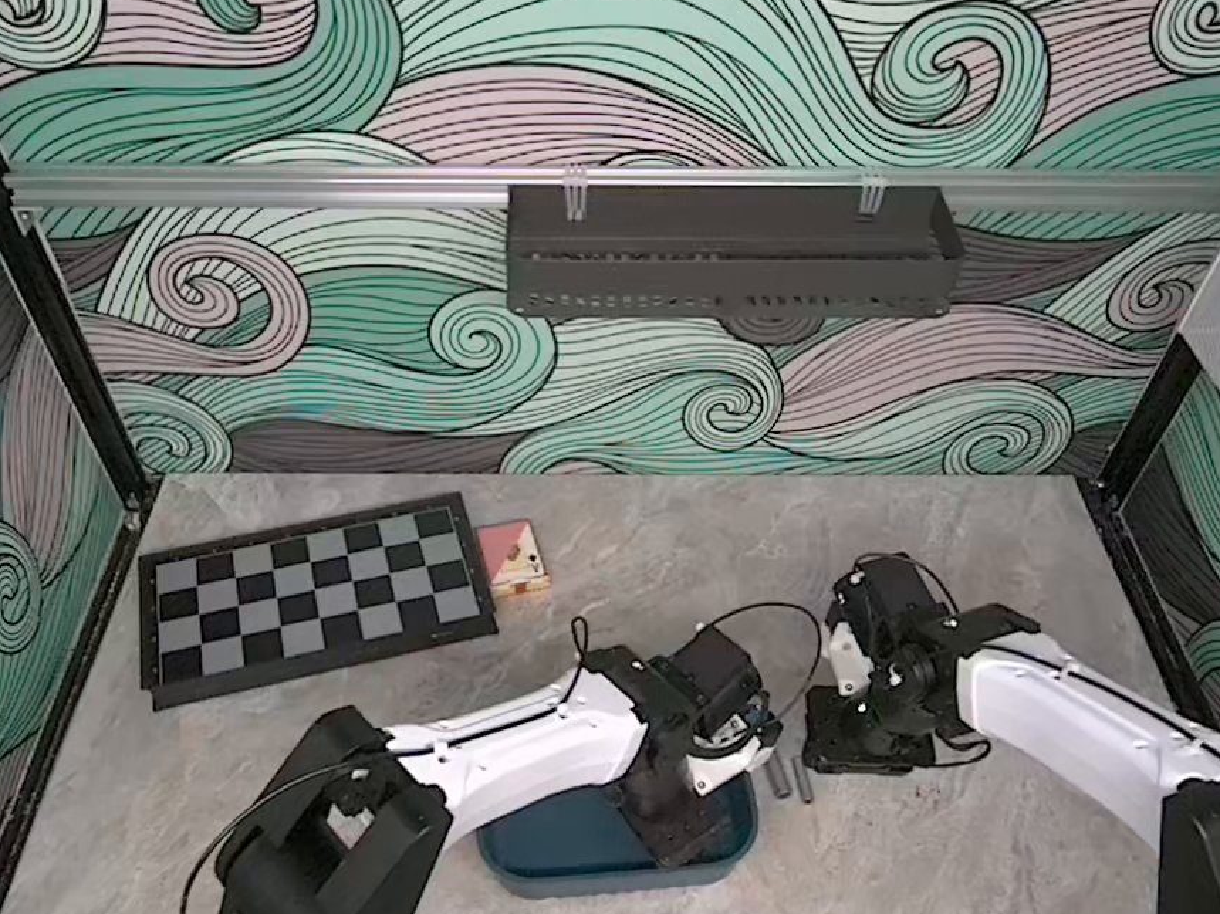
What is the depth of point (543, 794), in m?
0.615
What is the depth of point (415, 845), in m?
0.493
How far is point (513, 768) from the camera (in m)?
0.573
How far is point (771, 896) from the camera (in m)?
0.912
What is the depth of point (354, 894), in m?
0.500
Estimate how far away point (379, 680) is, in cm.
105.9
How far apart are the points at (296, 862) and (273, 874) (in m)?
0.012
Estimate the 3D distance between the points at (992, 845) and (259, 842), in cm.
68.7
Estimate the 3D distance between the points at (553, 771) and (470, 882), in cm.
36.7
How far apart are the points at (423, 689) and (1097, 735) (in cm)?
66.5
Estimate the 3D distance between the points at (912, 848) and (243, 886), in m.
0.635
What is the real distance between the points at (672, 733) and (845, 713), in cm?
21.7
